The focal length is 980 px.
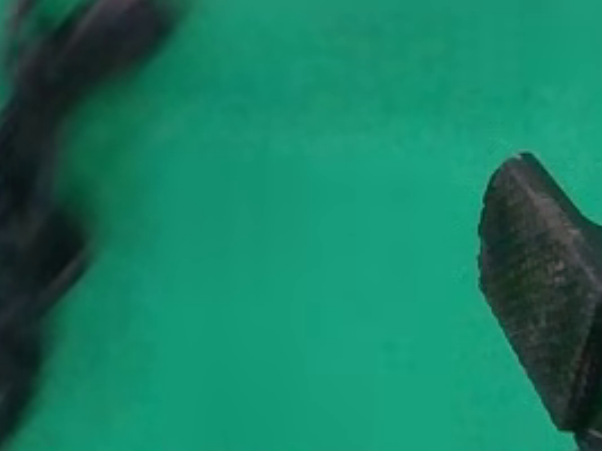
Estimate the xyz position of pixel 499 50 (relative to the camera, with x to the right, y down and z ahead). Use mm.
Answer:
(57, -52, 301)

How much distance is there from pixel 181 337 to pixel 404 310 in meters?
0.066

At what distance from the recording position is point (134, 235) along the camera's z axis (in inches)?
11.21

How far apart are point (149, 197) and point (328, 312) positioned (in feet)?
0.205

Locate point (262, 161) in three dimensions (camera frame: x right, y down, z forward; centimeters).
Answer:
(-1.2, -1.9, 29.0)

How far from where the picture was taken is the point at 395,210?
0.300 m

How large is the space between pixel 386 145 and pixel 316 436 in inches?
3.47

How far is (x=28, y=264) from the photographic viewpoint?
0.279 m

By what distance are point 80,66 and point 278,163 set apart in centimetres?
6.4

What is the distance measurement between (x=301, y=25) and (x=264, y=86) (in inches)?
0.82

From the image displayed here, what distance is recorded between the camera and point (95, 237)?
28.2 centimetres

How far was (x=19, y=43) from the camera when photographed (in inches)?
10.70

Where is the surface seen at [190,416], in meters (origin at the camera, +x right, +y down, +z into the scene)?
(-0.034, 0.056, 0.294)

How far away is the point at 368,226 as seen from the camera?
0.299 m

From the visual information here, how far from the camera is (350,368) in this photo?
302 millimetres

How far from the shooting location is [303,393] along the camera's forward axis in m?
0.300

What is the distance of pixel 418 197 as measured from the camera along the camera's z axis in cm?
30.1
